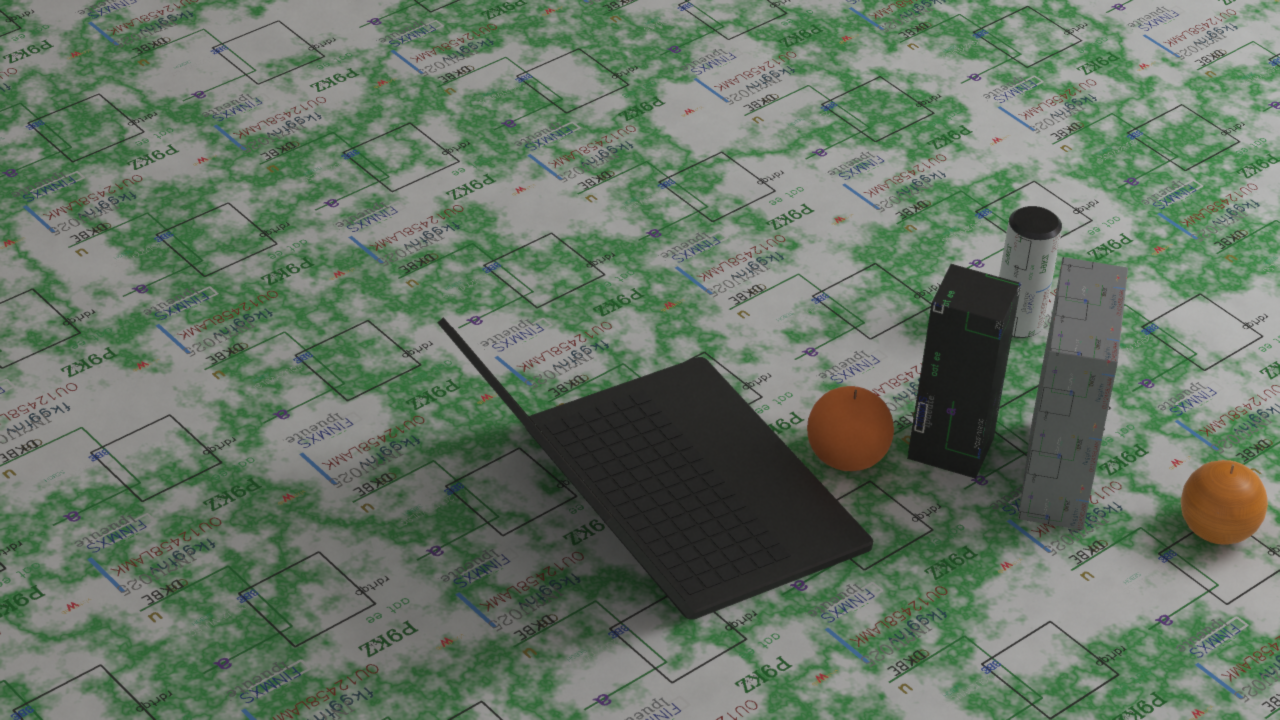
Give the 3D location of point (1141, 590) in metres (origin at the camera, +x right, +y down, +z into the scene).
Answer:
(0.466, 0.214, 3.038)

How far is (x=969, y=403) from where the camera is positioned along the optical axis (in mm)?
3087

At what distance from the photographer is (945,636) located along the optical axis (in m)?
2.98

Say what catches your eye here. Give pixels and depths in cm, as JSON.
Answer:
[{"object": "can", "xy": [1031, 264], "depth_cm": 324.3}, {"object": "box", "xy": [963, 370], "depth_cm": 306.6}]

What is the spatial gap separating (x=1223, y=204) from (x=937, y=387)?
57.2 cm

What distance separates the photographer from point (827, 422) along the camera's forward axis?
3.10m

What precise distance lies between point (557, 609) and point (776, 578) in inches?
8.05

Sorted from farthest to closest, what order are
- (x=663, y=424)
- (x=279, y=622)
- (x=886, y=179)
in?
(x=886, y=179) → (x=663, y=424) → (x=279, y=622)

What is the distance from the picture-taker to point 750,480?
3.10m

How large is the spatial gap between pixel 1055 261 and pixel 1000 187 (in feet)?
0.84

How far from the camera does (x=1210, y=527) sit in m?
3.06

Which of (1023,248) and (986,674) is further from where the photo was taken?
(1023,248)

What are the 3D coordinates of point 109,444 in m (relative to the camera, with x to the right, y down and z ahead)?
(-0.503, 0.080, 3.101)

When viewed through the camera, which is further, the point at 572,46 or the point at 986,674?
the point at 572,46

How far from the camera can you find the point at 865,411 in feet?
10.15

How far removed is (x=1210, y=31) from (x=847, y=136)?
0.49m

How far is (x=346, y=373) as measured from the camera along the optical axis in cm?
320.1

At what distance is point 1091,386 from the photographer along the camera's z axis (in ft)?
9.79
